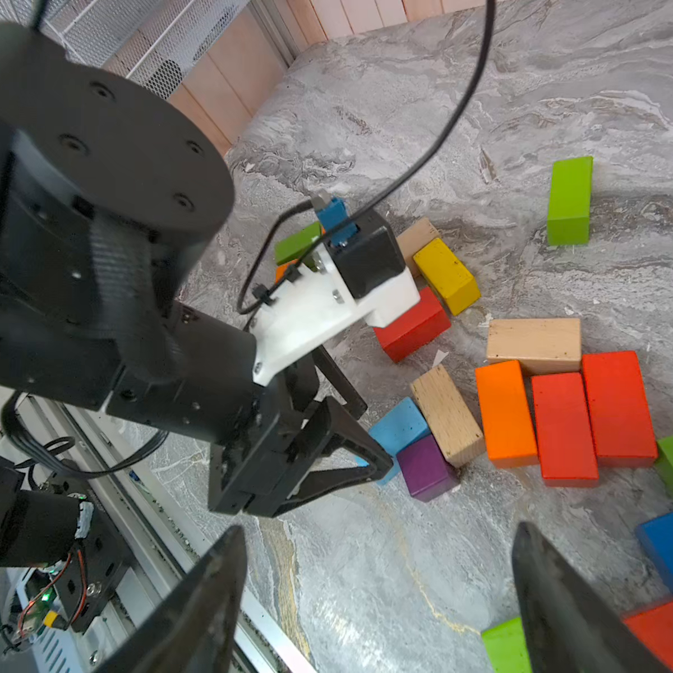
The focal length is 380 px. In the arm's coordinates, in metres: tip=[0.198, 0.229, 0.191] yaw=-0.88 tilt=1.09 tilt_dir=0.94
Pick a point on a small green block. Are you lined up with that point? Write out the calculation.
Small green block: at (504, 648)
Spot straight below the gripper: (509, 573)
Gap right in the picture ≈ -0.003 m
Gap up in the picture ≈ -0.032 m
Picture right, in the arm's axes = (cos(yaw), sin(yaw)) = (cos(-0.88), sin(-0.88)) = (0.637, -0.771)
Picture up, in the arm's axes = (-sin(yaw), cos(yaw)) = (0.771, 0.637)
Move = gap right * picture right + gap up * picture up = -0.003 * (0.637, -0.771) + (-0.032) * (0.771, 0.637) = (-0.027, -0.018) m
New position = tip + move = (0.198, 0.229) + (-0.027, -0.018) = (0.171, 0.211) m
Length of the move = sqrt((-0.027)^2 + (-0.018)^2) = 0.032 m
Lined up (within 0.02 m)? 0.032 >= 0.02, so no
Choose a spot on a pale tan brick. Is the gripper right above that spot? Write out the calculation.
Pale tan brick: at (533, 344)
Spot straight below the gripper: (509, 573)
Gap right in the picture ≈ 0.042 m
Gap up in the picture ≈ 0.123 m
Picture right, in the arm's axes = (cos(yaw), sin(yaw)) = (cos(-0.88), sin(-0.88)) = (0.637, -0.771)
Picture up, in the arm's axes = (-sin(yaw), cos(yaw)) = (0.771, 0.637)
Move = gap right * picture right + gap up * picture up = 0.042 * (0.637, -0.771) + 0.123 * (0.771, 0.637) = (0.122, 0.046) m
New position = tip + move = (0.198, 0.229) + (0.122, 0.046) = (0.320, 0.275) m
Length of the move = sqrt(0.122^2 + 0.046^2) = 0.130 m
Lined up (within 0.02 m)? 0.130 >= 0.02, so no
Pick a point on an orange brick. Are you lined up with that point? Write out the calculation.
Orange brick: at (504, 413)
Spot straight below the gripper: (509, 573)
Gap right in the picture ≈ 0.016 m
Gap up in the picture ≈ 0.081 m
Picture right, in the arm's axes = (cos(yaw), sin(yaw)) = (cos(-0.88), sin(-0.88)) = (0.637, -0.771)
Picture up, in the arm's axes = (-sin(yaw), cos(yaw)) = (0.771, 0.637)
Move = gap right * picture right + gap up * picture up = 0.016 * (0.637, -0.771) + 0.081 * (0.771, 0.637) = (0.073, 0.039) m
New position = tip + move = (0.198, 0.229) + (0.073, 0.039) = (0.271, 0.268) m
Length of the move = sqrt(0.073^2 + 0.039^2) = 0.083 m
Lined up (within 0.02 m)? 0.083 >= 0.02, so no
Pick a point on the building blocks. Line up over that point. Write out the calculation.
Building blocks: at (563, 425)
Spot straight below the gripper: (509, 573)
Gap right in the picture ≈ 0.050 m
Gap up in the picture ≈ 0.069 m
Picture right, in the arm's axes = (cos(yaw), sin(yaw)) = (cos(-0.88), sin(-0.88)) = (0.637, -0.771)
Picture up, in the arm's axes = (-sin(yaw), cos(yaw)) = (0.771, 0.637)
Move = gap right * picture right + gap up * picture up = 0.050 * (0.637, -0.771) + 0.069 * (0.771, 0.637) = (0.085, 0.005) m
New position = tip + move = (0.198, 0.229) + (0.085, 0.005) = (0.283, 0.234) m
Length of the move = sqrt(0.085^2 + 0.005^2) = 0.085 m
Lined up before moving (within 0.02 m)? 0.085 >= 0.02, so no
